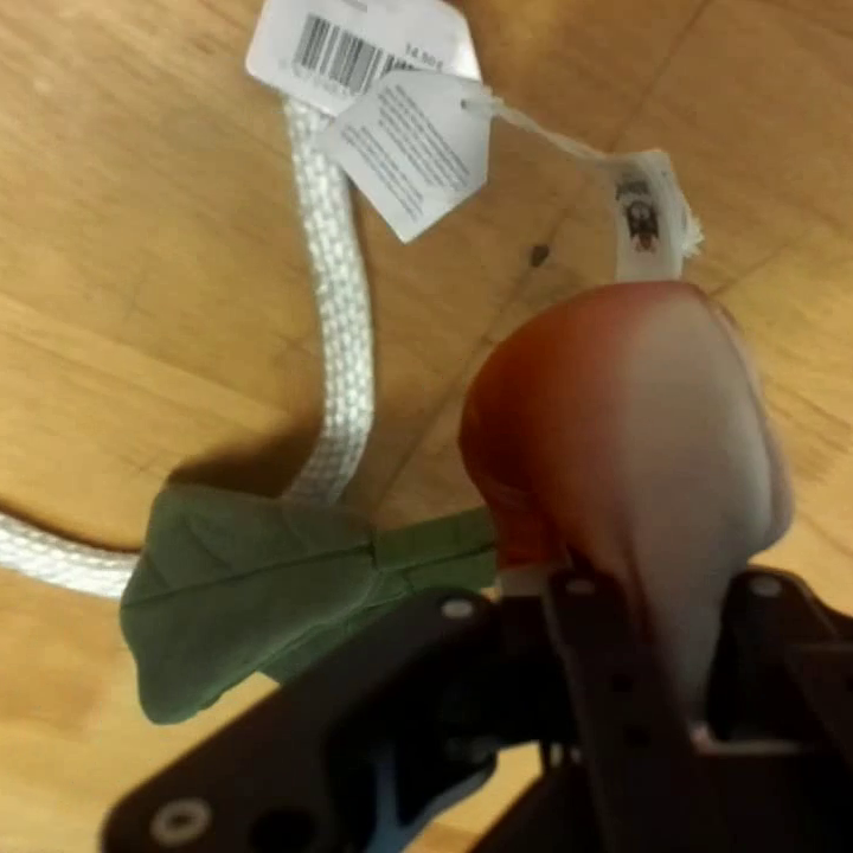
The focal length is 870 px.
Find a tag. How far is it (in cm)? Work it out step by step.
Pixel: (327, 43)
Endpoints: (247, 57), (476, 57)
Apparent span = 476 - 247 = 229 px
True span ~ 5.3 cm
Distance = focal length * true span / apparent span = 870 * 5.3 / 229 = 20.1 cm
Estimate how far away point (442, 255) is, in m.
0.23
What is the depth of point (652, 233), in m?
0.17
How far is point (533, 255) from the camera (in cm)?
23.8
